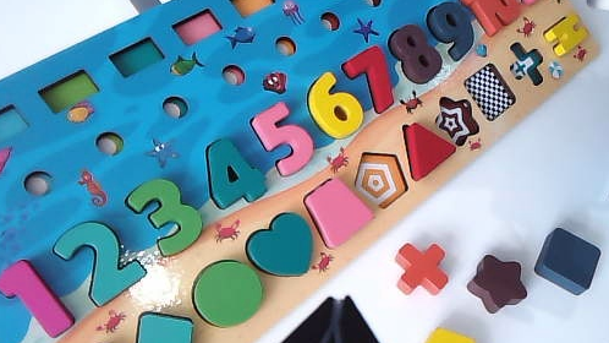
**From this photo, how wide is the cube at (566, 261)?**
3.4 cm

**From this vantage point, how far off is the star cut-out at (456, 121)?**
37.2 cm

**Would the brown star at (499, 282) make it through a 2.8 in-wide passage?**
Yes

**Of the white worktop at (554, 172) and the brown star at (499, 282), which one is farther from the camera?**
The white worktop

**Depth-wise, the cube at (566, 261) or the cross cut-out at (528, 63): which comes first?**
The cube

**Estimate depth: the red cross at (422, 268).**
32.4 cm

